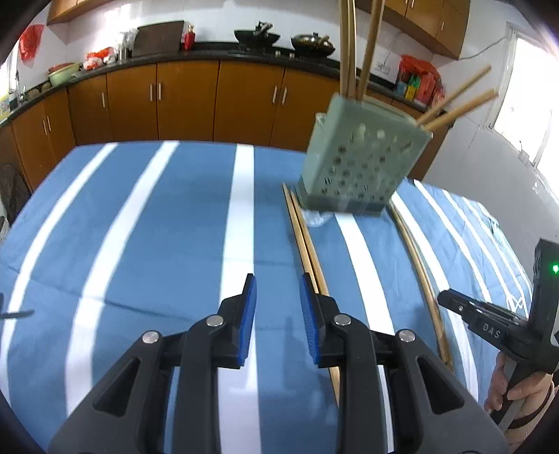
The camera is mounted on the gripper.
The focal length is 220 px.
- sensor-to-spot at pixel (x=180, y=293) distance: 6.2 inches
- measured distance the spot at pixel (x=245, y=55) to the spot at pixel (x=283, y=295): 51.1 inches
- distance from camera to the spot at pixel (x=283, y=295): 7.0 inches
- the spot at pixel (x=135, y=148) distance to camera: 11.4 inches
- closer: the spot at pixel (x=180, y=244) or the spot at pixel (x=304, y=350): the spot at pixel (x=304, y=350)
